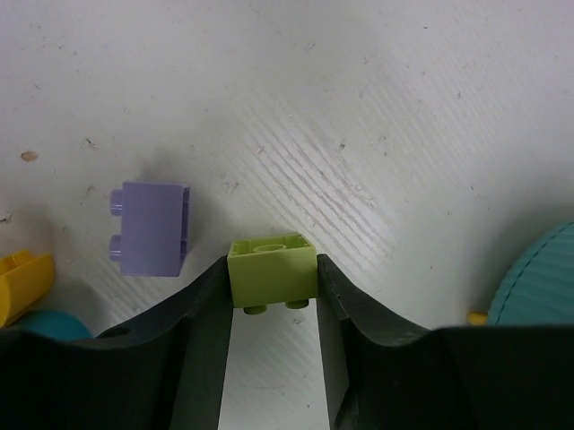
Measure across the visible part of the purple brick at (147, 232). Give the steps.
True size ≈ 3.1 cm
Edges: (146, 275), (150, 182)
Size in pixels = √((150 − 146)² + (275 − 182)²) = 93 px
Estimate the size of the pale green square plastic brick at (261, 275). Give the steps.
True size ≈ 3.1 cm
Edges: (230, 279), (317, 269)
Size in pixels = √((317 − 230)² + (279 − 269)²) = 88 px
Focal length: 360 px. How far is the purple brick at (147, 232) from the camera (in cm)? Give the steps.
Depth = focal length × true size / size in pixels = 360 × 3.1 / 93 = 12.0 cm
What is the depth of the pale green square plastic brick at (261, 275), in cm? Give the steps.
Depth = focal length × true size / size in pixels = 360 × 3.1 / 88 = 12.7 cm
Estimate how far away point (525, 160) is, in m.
0.18
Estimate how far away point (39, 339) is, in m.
0.04
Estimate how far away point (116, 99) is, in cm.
13.9
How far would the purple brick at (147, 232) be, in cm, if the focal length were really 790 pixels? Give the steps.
Depth = focal length × true size / size in pixels = 790 × 3.1 / 93 = 26.3 cm
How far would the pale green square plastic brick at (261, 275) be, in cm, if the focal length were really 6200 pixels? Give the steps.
Depth = focal length × true size / size in pixels = 6200 × 3.1 / 88 = 218.4 cm
